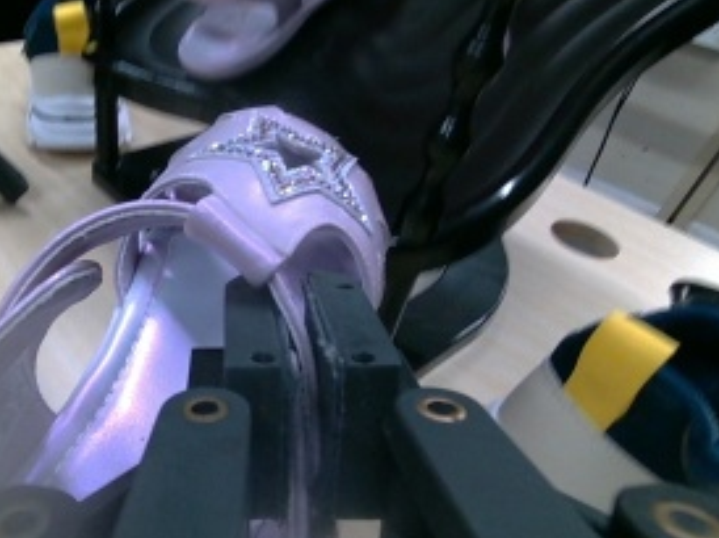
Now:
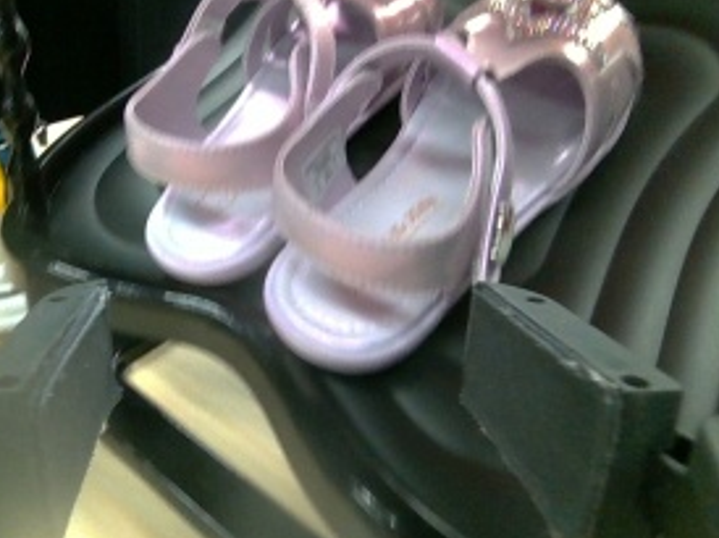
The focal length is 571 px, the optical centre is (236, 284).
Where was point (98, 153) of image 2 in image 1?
[155, 9]
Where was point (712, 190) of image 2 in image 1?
[572, 43]
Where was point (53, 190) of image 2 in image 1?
[122, 31]
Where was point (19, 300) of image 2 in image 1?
[90, 126]
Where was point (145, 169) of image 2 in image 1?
out of view
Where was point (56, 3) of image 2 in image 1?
out of view
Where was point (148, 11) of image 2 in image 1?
out of view
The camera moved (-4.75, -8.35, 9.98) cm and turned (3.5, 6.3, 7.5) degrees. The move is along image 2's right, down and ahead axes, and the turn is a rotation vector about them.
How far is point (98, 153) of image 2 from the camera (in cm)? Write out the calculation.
Same point in image 1: (155, 9)
Lens distortion: small
Without the rotation = (155, 9) rotated by (-3.5, -6.3, -7.5) degrees = (60, 61)
Shift in y = 61 - 153 = -92 px
Pixels from centre = 61 - 284 = -223 px
Depth = (focal length * move down - pixels from centre * move ahead) / shift = (571 * (-8.35) - (-223) * 9.98) / (-92) = (-4767.85 - (-2225.54)) / (-92) = -2542.31 / (-92) = 27.6 cm
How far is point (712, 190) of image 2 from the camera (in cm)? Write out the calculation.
Same point in image 1: (572, 43)
Lens distortion: small
Without the rotation = (572, 43) rotated by (-3.5, -6.3, -7.5) degrees = (457, 60)
Shift in x = 457 - 712 = -255 px
Pixels from centre = 457 - 236 = 221 px
Depth = (focal length * move right - pixels from centre * move ahead) / shift = (571 * (-4.75) - 221 * 9.98) / (-255) = (-2712.25 - 2205.58) / (-255) = -4917.83 / (-255) = 19.3 cm
